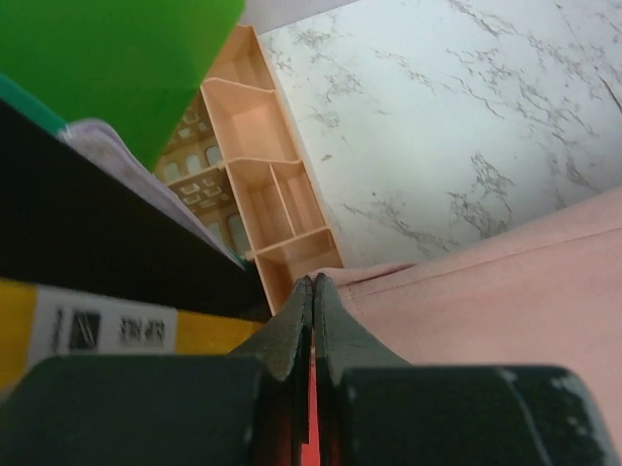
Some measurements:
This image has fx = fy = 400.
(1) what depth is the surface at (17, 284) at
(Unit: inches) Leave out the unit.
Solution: 3.3
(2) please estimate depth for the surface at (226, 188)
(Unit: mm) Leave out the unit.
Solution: 369
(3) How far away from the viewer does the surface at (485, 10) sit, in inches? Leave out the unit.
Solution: 17.0
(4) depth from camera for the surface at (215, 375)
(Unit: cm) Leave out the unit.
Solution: 3.3
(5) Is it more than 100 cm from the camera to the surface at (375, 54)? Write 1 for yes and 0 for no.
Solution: 0
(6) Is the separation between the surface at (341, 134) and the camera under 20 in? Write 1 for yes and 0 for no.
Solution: 1
